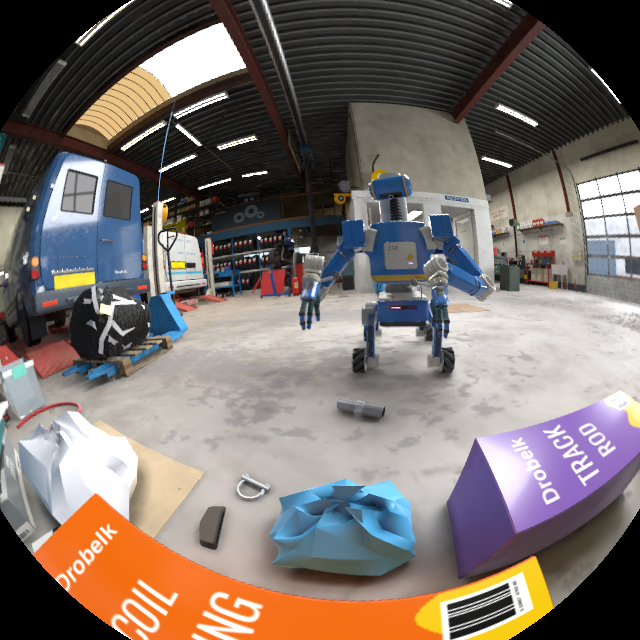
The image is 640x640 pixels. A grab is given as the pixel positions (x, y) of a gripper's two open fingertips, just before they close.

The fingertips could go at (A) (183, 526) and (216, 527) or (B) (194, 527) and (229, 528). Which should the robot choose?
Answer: B

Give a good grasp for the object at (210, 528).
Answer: [[198, 524], [226, 528]]

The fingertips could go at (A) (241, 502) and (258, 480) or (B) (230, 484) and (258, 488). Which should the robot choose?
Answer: A

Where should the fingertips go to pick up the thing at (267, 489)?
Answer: [[240, 501], [259, 480]]

